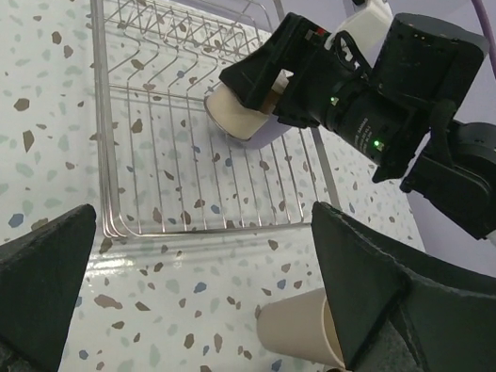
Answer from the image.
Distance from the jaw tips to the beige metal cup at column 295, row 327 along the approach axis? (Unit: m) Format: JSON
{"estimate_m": 0.043}

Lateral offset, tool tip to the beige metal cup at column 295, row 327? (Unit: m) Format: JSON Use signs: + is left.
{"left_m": -0.088}

